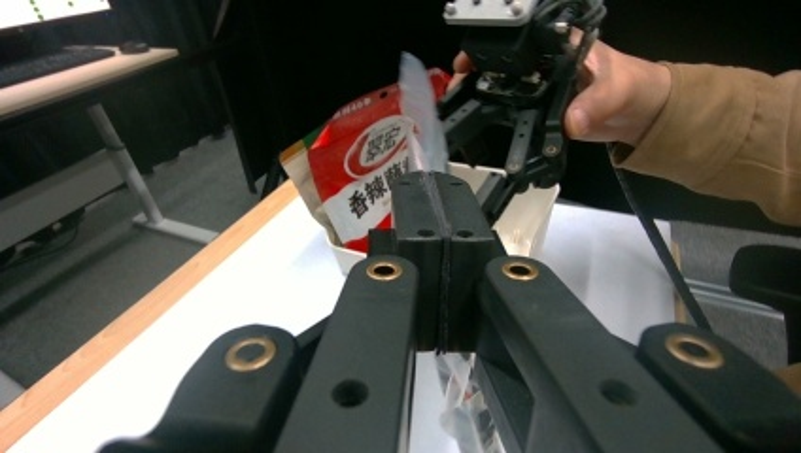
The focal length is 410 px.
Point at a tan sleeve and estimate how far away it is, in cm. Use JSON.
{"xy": [722, 140], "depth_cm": 28.2}
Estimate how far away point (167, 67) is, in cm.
121.4
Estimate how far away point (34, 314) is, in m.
1.455
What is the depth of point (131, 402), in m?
0.374
